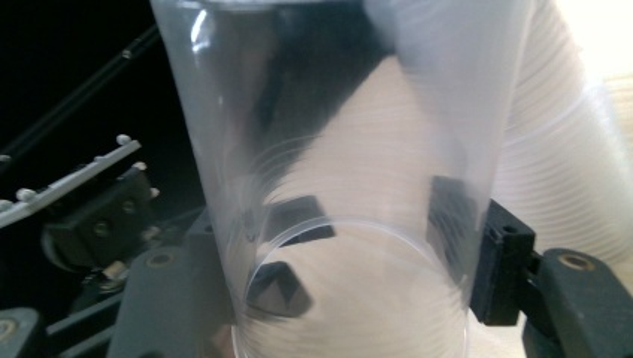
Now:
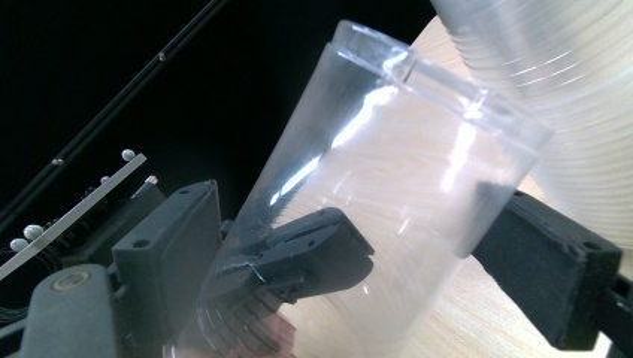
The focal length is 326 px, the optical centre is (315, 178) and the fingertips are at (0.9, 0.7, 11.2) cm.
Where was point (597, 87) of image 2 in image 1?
[525, 136]
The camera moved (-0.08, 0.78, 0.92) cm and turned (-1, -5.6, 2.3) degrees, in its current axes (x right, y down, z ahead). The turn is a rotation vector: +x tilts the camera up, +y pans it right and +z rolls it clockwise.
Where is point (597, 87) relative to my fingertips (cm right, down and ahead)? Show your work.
In image 1: (525, 136)
Lens distortion: small
Without the rotation = (525, 136) rotated by (1, 5.6, -2.3) degrees = (572, 117)
Disparity in y = 117 - 87 = 30 px
Pixels from centre = 117 - 178 = -61 px
Depth = (focal length × move down - pixels from centre × move ahead) / disparity = (326 × 0.78 - (-61) × 0.92) / 30 = (254.28 - (-56.12)) / 30 = 310.4 / 30 = 10.3 cm
Right of the camera = (x - centre x) × depth / focal length = (597 - 315) × 10.3 / 326 = 8.9 cm
Down from the camera = (y - centre y) × depth / focal length = (87 - 178) × 10.3 / 326 = -2.9 cm
From the fingertips = (right, down, depth) - fingertips = (8.9, -2.9, 10.3) - (0.9, 0.7, 11.2) = (8.0, -3.6, -0.9) cm
Between the fingers? no
